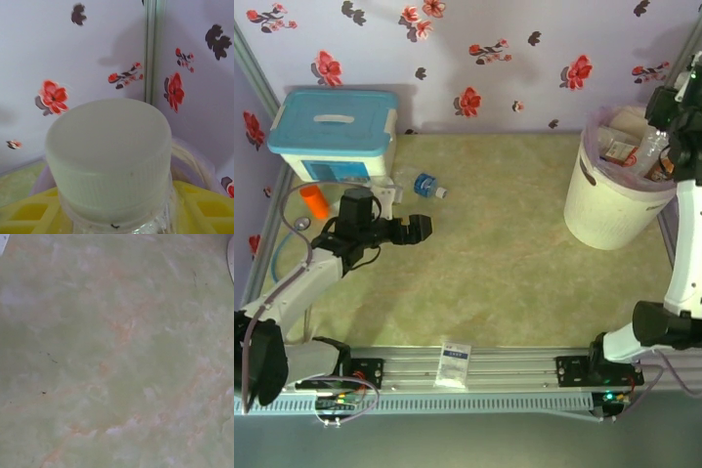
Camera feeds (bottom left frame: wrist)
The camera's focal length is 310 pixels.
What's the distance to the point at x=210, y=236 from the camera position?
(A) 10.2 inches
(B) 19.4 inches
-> (B)
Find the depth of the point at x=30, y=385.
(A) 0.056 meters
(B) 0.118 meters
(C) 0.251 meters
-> (C)
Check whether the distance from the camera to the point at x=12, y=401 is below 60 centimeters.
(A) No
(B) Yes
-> (B)
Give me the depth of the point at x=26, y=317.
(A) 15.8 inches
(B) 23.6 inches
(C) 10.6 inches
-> (C)
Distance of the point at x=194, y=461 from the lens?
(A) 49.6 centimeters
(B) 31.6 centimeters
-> (B)
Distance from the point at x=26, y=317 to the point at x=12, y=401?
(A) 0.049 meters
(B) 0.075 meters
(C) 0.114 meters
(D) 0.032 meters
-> (B)
